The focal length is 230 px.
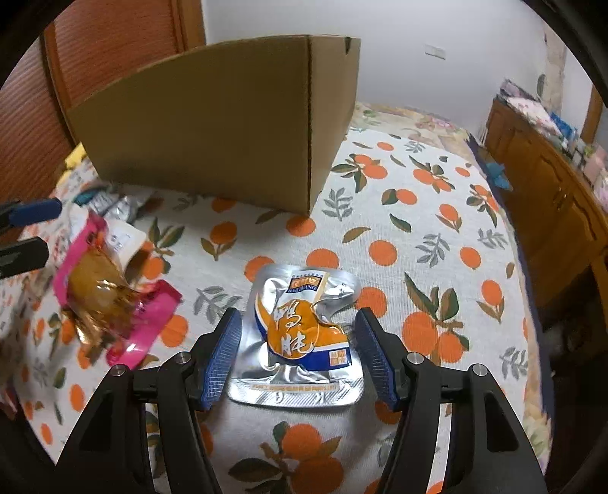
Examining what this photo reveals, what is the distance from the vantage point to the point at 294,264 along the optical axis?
147 mm

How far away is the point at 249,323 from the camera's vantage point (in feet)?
0.405

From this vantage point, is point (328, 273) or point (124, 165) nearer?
point (328, 273)

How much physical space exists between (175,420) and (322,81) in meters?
0.163

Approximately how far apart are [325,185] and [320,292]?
10.6 centimetres

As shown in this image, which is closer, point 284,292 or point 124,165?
point 284,292

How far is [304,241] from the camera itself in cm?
15.8

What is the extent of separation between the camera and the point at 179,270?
14.6cm

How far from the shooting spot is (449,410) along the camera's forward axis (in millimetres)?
86

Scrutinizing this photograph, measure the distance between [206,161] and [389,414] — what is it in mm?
198

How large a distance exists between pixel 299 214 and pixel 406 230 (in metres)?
0.082

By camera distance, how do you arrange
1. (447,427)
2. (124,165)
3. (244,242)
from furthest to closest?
(124,165) → (244,242) → (447,427)

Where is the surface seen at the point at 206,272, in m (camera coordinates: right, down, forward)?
(-0.060, 0.014, 0.145)

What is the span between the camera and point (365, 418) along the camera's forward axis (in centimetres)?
9.2

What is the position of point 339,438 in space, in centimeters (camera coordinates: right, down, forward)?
(2.0, 9.1, 8.6)

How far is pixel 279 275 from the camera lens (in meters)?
0.136

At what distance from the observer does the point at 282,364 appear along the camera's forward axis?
104mm

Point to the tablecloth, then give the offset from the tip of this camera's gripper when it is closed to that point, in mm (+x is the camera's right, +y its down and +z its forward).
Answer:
(418, 235), offset (89, -48, 29)

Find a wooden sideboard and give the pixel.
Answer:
(551,190)
